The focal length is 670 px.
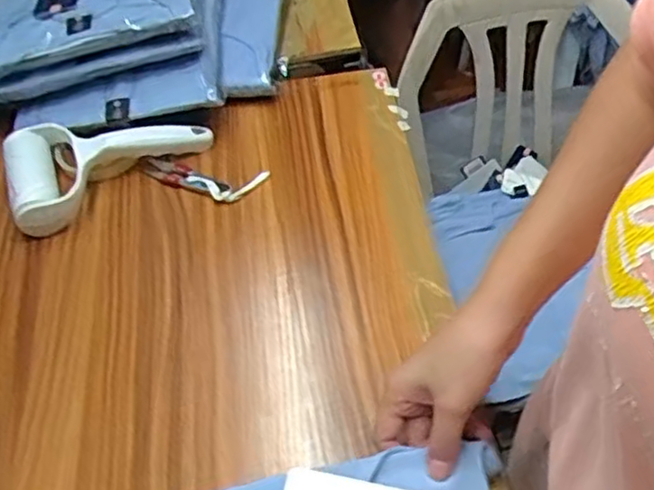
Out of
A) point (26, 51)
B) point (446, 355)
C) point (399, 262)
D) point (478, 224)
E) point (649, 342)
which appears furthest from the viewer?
point (478, 224)

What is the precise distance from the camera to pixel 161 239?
0.619m

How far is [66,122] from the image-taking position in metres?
0.694

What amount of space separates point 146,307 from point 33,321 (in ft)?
0.298

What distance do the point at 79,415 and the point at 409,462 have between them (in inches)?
10.08

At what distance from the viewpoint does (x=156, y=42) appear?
667 millimetres

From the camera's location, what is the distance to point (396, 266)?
1.902 feet

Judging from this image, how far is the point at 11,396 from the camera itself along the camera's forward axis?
528mm

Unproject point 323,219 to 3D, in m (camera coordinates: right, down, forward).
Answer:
(-0.002, -0.023, 0.630)

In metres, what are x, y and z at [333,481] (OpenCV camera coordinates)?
(0.004, 0.149, 0.418)

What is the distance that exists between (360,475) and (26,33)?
537 millimetres

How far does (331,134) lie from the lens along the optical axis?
0.702 m

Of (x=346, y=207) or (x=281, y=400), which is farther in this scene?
(x=346, y=207)

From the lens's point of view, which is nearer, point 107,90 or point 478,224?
point 107,90

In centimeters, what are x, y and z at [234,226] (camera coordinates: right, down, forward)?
(-8.5, -1.7, 62.9)

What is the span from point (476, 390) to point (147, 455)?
24.6cm

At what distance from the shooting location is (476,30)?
105.0 cm

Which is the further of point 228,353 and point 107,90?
point 107,90

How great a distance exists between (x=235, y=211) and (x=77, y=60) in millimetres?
216

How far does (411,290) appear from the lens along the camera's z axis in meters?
0.559

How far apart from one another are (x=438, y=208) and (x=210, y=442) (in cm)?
77.2

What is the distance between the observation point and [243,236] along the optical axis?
2.041 feet

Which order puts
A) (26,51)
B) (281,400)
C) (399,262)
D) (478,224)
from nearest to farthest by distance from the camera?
(281,400) → (399,262) → (26,51) → (478,224)
